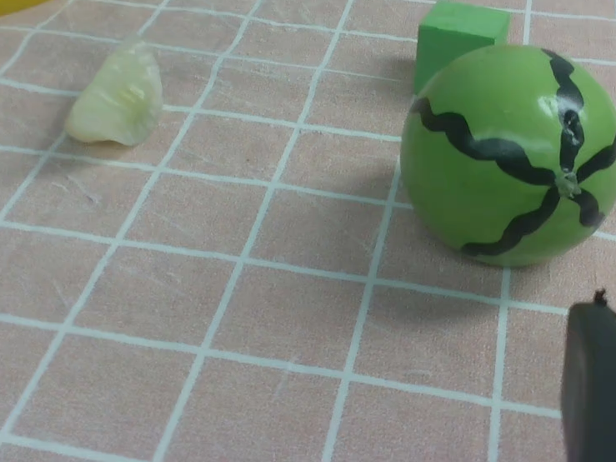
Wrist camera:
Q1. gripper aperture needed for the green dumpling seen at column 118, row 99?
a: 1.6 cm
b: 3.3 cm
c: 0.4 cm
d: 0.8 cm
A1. b

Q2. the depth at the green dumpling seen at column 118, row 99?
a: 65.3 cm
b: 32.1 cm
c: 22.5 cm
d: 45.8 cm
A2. b

